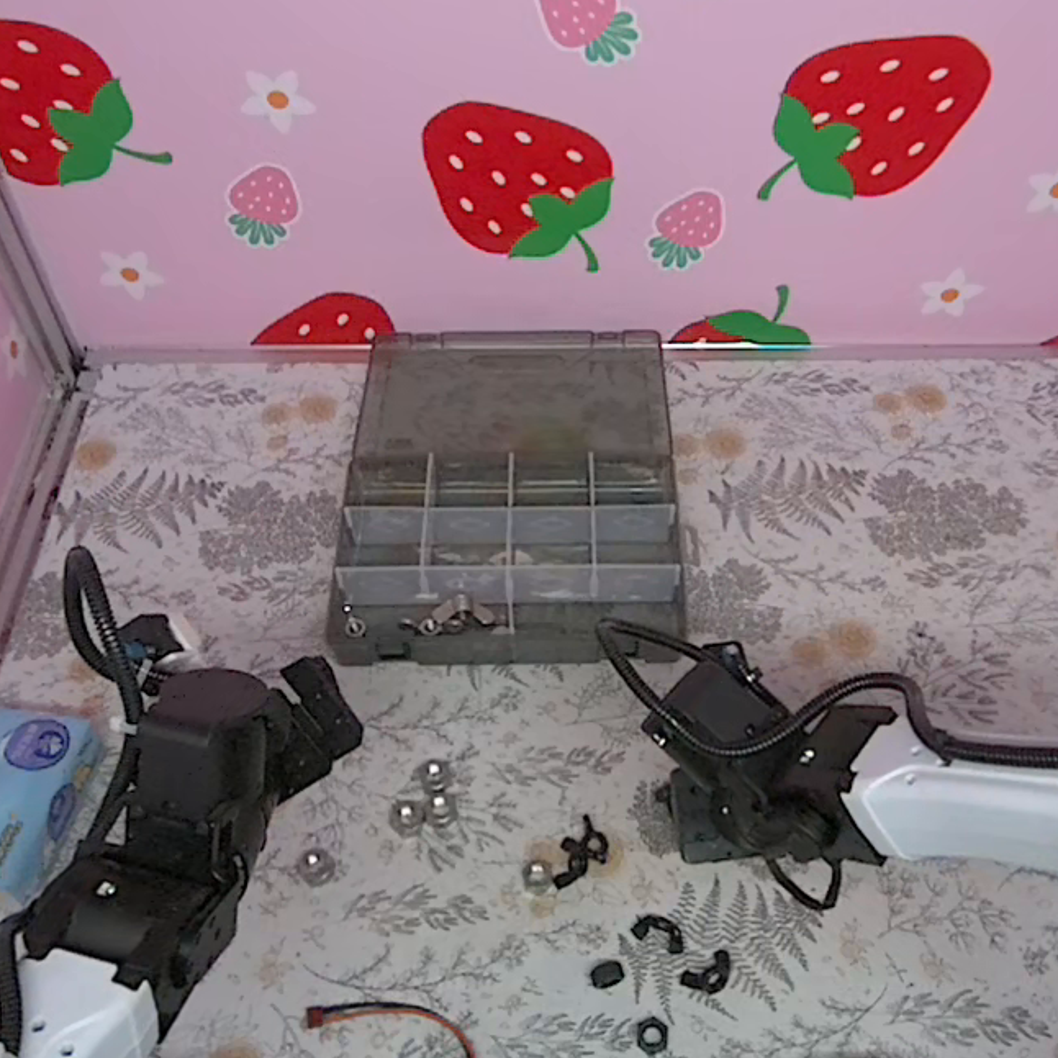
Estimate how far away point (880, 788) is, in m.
0.62
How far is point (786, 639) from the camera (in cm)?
102.7
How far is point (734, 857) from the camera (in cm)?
81.7
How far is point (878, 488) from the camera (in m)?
1.12
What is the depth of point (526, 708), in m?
0.98
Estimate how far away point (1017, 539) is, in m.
1.09
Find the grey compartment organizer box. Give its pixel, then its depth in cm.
(518, 501), 112.1 cm
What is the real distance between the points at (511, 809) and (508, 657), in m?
0.13
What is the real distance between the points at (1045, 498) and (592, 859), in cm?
55.6
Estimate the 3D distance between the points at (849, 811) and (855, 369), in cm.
67.4
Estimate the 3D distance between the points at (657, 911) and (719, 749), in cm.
23.7
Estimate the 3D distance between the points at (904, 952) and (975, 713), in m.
0.21
